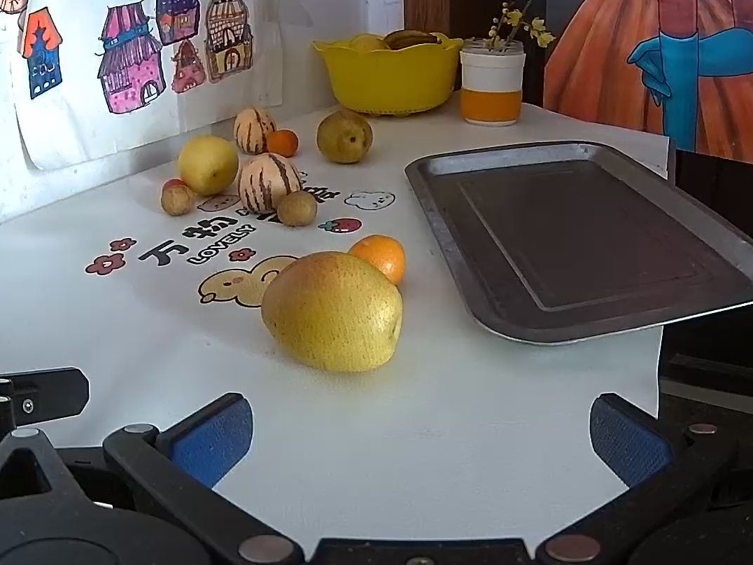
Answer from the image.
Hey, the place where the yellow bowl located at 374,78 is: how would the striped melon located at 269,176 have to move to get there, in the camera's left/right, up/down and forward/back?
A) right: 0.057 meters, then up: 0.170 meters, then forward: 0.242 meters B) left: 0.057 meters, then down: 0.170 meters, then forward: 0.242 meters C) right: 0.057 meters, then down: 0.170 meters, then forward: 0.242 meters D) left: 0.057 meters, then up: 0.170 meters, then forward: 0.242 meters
A) right: 0.057 meters, then up: 0.170 meters, then forward: 0.242 meters
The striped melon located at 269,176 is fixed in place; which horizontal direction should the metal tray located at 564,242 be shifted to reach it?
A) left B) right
A) left
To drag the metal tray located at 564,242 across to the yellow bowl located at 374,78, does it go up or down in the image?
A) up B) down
A) up
